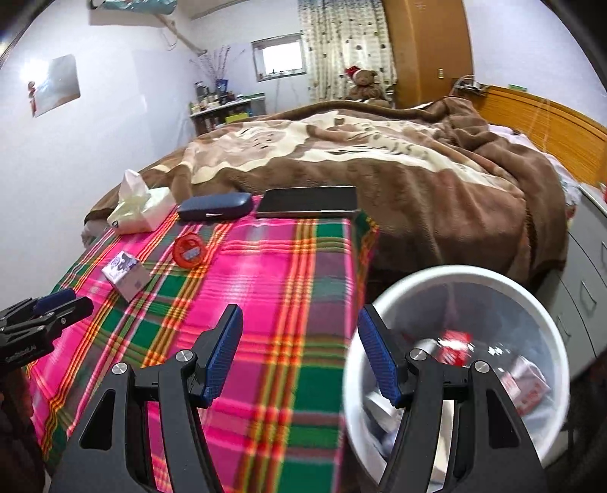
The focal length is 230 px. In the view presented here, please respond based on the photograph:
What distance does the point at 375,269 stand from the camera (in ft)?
1.769

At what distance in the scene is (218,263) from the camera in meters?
0.285

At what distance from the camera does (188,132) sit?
2.038m

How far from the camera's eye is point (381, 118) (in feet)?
3.796

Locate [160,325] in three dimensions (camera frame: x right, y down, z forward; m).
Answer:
(-0.152, 0.082, 0.219)

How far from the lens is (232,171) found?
57.2cm

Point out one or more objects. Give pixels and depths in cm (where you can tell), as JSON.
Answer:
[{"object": "black flat case", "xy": [308, 202], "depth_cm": 35.5}, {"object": "cloth", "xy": [288, 288], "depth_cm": 23.9}, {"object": "brown blanket", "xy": [379, 152]}, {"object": "white trash bin", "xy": [461, 271], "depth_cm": 20.9}]

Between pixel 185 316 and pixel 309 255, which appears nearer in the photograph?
pixel 185 316

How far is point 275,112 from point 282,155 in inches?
79.26

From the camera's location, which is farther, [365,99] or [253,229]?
[365,99]

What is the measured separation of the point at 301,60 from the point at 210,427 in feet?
9.440

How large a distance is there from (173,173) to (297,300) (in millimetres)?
641

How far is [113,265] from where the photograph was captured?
0.261 metres

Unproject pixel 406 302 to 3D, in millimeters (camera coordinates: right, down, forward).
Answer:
(111, 52, 214)

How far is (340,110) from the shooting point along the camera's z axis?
4.111ft

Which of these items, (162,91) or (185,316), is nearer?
(185,316)

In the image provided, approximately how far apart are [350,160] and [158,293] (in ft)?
1.742

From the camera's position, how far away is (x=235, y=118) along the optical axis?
6.816 ft
